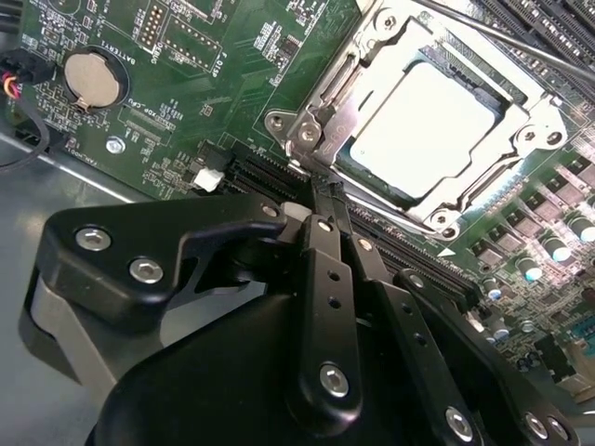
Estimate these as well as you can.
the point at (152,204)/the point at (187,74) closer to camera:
The point at (152,204).
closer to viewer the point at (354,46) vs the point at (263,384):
The point at (263,384).
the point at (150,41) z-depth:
0.13m.
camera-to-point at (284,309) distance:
0.08m.
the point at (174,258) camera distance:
0.08m.
